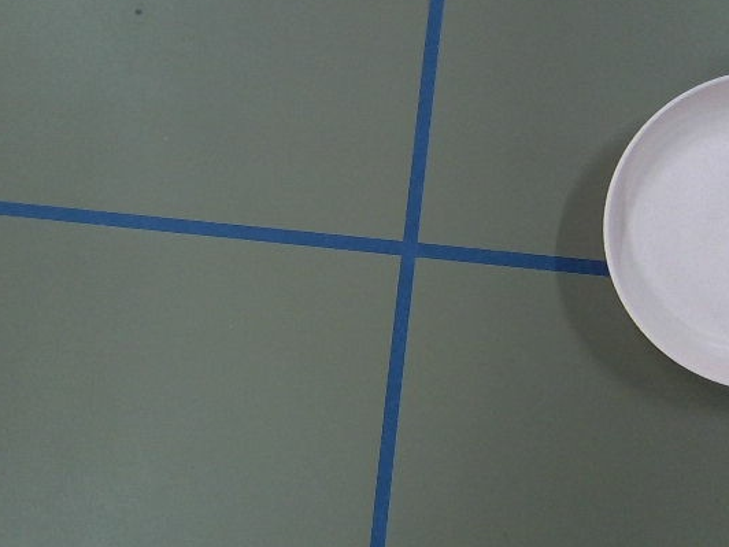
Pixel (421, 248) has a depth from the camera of 41.8 cm.
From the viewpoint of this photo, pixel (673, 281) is 39.8 cm away.
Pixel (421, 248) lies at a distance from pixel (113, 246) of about 21.2 cm.
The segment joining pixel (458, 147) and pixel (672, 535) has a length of 28.0 cm.
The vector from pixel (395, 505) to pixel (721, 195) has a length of 28.6 cm.
